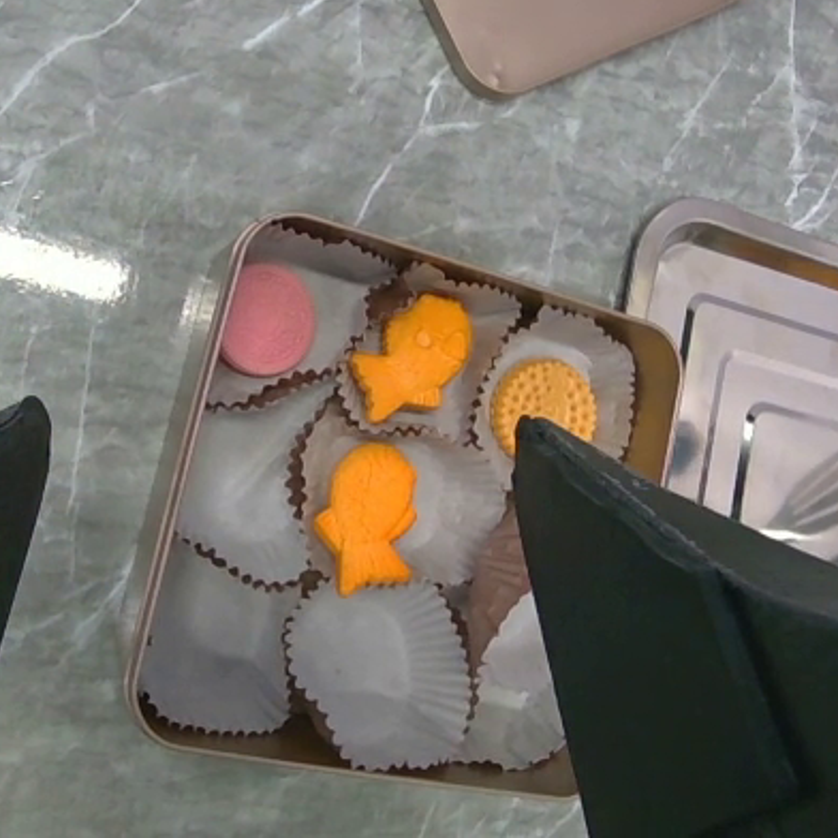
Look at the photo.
Query: How far is the pink cookie at [268, 330] from where the fingertips are?
A: 0.045 m
B: 0.174 m
C: 0.088 m
D: 0.343 m
Result: B
Query: from the fingertips, is the round orange cookie at [550, 390] under 0.6 m away
A: No
B: Yes
Result: B
